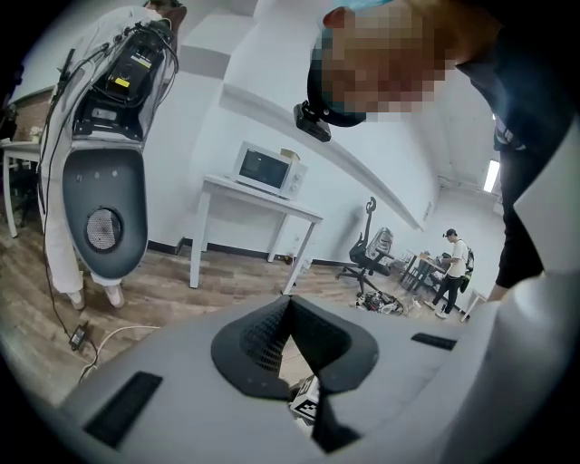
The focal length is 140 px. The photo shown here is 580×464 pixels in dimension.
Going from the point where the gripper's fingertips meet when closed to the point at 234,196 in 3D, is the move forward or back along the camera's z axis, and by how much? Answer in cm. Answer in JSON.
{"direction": "forward", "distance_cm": 56.7}

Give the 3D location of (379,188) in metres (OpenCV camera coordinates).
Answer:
(1.398, -0.635, 1.840)

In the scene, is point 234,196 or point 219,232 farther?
point 219,232

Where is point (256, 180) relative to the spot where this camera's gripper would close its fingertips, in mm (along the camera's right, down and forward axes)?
(-204, -349, 670)

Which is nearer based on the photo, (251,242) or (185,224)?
(185,224)

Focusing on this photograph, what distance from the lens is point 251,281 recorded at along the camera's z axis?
112.1cm

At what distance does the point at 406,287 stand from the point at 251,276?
3105 mm

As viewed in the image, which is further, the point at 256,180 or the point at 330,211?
the point at 330,211

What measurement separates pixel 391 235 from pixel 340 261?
2.935 feet

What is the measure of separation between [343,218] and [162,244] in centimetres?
202.6

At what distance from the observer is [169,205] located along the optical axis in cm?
85.1

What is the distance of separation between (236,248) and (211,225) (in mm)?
358

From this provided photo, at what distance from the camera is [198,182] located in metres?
1.000

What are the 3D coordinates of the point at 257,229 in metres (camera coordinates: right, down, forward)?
(-0.317, -0.002, 1.374)

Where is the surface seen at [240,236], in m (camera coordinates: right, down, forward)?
(-0.489, 0.072, 1.340)

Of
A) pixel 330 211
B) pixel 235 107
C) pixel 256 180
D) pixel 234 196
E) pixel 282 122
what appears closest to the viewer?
pixel 234 196

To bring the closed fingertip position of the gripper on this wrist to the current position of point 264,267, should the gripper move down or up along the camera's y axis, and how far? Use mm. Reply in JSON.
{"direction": "down", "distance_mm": 340}

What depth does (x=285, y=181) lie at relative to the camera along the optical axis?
806mm

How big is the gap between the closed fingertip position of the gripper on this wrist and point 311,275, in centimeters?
158.3

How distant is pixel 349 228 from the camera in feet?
6.239

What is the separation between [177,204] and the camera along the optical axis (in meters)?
0.877

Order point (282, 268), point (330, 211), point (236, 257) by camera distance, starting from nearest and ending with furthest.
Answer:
point (236, 257) < point (282, 268) < point (330, 211)

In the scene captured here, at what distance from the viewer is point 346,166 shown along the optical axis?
1.489m

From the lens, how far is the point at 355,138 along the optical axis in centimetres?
123.6

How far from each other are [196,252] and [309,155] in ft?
4.275

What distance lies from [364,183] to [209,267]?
6.835ft

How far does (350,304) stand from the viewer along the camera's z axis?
127.4 cm
